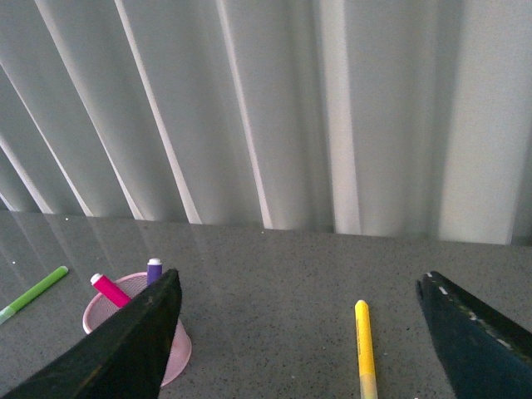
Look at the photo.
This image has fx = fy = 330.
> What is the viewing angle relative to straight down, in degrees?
62 deg
